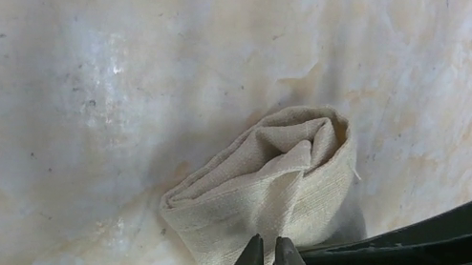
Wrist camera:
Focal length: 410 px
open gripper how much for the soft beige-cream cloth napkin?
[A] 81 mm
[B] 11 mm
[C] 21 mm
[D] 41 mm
A
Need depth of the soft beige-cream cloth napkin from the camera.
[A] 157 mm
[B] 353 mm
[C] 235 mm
A
